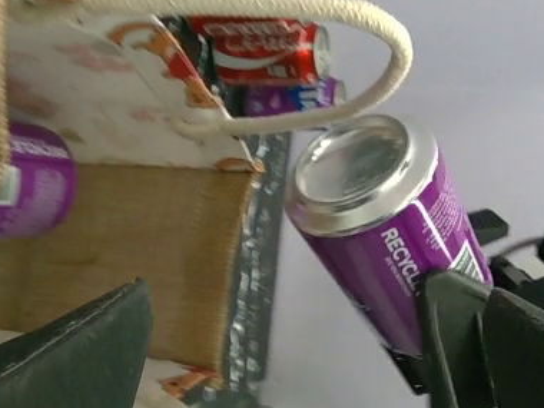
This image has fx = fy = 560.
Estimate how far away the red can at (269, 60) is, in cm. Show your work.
Actual size ≈ 11.7 cm
Edges: (217, 70), (328, 50)
Size in the image = √((328 − 217)² + (70 − 50)²) = 113 px
Distance from the camera = focal length × actual size / size in the image = 560 × 11.7 / 113 = 58.0 cm
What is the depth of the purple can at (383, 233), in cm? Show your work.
Actual size ≈ 5.9 cm
Edges: (331, 273), (451, 184)
Size in the image = √((451 − 331)² + (273 − 184)²) = 149 px
Distance from the camera = focal length × actual size / size in the image = 560 × 5.9 / 149 = 22.2 cm
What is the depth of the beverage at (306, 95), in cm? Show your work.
Actual size ≈ 11.4 cm
Edges: (246, 103), (344, 91)
Size in the image = √((344 − 246)² + (103 − 91)²) = 99 px
Distance from the camera = focal length × actual size / size in the image = 560 × 11.4 / 99 = 64.5 cm
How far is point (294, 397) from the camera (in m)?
0.834
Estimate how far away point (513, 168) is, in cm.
80.7
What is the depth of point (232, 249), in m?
0.314
